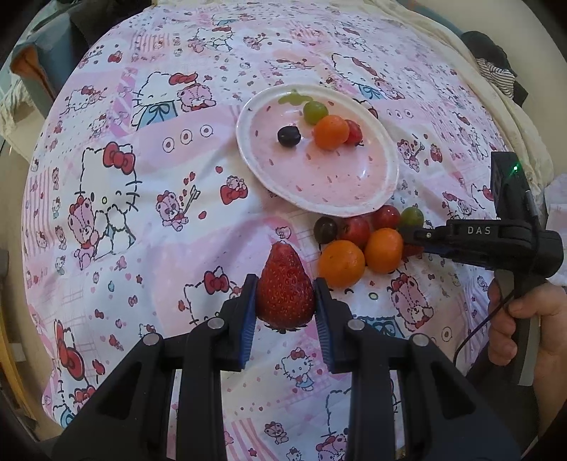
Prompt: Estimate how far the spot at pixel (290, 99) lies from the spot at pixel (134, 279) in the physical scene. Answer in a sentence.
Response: I get 27.3 centimeters.

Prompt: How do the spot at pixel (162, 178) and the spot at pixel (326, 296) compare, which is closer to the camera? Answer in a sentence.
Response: That's the spot at pixel (326, 296).

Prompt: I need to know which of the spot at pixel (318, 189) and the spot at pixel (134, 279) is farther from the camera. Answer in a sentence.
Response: The spot at pixel (318, 189), it's more distant.

